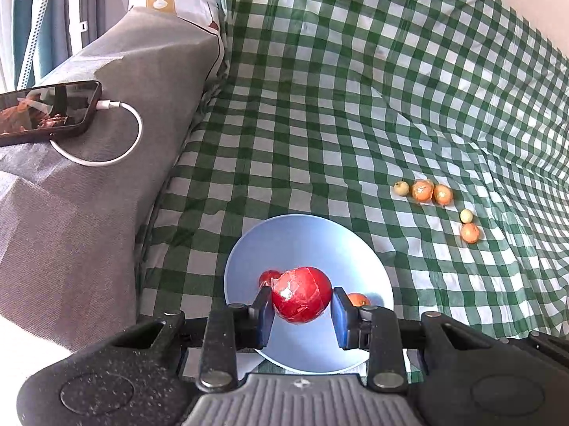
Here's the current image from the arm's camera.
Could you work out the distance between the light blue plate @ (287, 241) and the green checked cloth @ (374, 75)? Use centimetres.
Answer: About 46.5 centimetres.
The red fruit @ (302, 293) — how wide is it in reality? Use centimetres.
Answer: About 2.7 centimetres.
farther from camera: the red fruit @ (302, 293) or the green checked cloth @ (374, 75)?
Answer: The green checked cloth.
